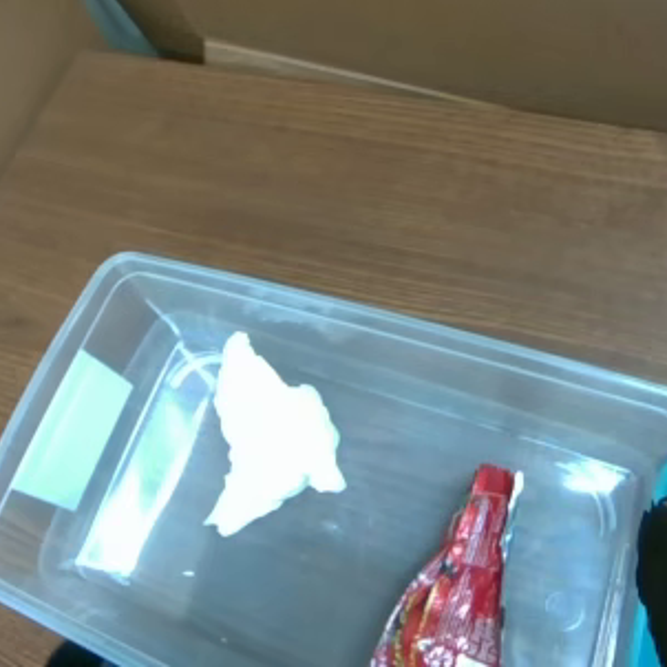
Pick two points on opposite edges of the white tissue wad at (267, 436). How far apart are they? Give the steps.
Actual size ≈ 6.4 cm
Edge pixels: (223, 433), (338, 441)
Size in the image = √((338 − 223)² + (441 − 433)²) = 115 px
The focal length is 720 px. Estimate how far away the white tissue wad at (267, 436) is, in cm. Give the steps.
Depth = focal length × actual size ÷ size in the image = 720 × 6.4 ÷ 115 = 40.1 cm
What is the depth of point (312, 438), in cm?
39.5
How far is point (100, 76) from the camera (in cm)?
65.0
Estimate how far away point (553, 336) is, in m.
0.436
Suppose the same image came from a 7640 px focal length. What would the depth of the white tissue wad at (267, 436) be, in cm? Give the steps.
Depth = focal length × actual size ÷ size in the image = 7640 × 6.4 ÷ 115 = 425.2 cm
